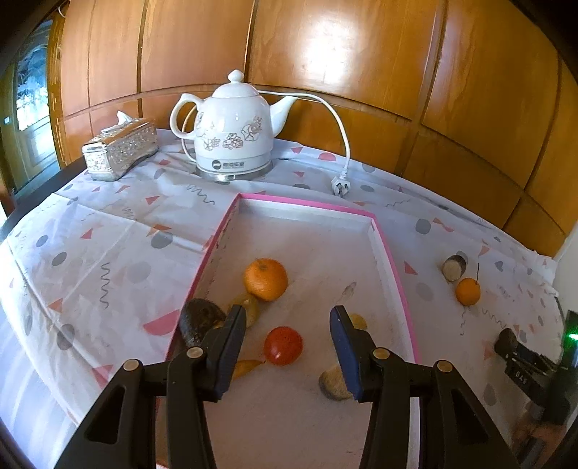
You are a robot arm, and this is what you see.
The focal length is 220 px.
* **the orange at (266,280) est. width:** 4 centimetres
* **the tissue box at (113,152) z-depth:** 32 centimetres
* **depth at the red fruit:** 15 centimetres
* **the white kettle vs the pink-rimmed box at (274,419) closest:** The pink-rimmed box
